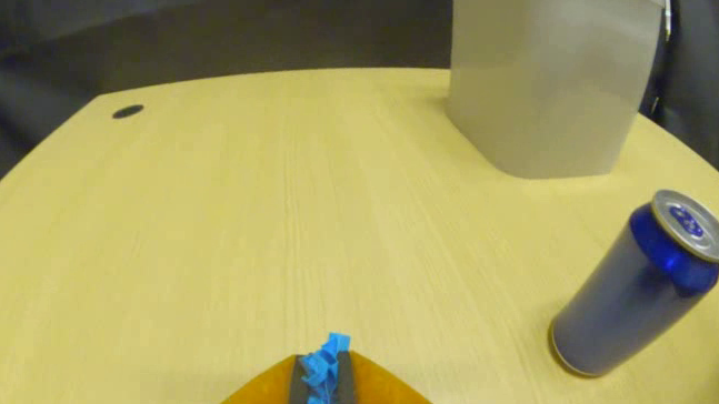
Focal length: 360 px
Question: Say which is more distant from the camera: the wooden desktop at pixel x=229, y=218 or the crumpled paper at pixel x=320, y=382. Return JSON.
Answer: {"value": "wooden desktop"}

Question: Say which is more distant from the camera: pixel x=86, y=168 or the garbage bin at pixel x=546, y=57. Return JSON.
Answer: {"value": "pixel x=86, y=168"}

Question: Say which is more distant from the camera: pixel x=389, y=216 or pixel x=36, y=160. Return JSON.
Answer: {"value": "pixel x=36, y=160"}

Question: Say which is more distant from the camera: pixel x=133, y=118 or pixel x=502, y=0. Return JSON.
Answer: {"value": "pixel x=133, y=118"}

